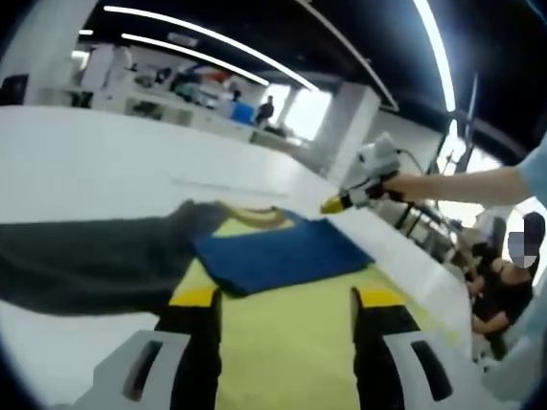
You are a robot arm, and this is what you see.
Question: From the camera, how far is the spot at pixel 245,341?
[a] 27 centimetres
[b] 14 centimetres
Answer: [b]

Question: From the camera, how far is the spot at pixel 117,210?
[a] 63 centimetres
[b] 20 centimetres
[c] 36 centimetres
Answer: [b]

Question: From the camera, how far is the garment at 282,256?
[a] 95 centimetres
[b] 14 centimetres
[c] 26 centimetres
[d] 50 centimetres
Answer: [c]

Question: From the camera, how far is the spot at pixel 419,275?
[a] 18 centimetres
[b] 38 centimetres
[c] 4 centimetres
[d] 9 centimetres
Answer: [b]

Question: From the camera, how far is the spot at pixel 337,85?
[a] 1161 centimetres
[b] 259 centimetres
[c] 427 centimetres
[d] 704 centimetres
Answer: [c]

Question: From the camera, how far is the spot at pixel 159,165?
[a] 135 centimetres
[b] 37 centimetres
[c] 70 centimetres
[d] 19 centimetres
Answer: [b]

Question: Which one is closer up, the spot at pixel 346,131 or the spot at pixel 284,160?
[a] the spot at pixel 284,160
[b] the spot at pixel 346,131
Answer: [a]

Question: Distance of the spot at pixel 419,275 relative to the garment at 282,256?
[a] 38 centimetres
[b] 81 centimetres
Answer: [a]

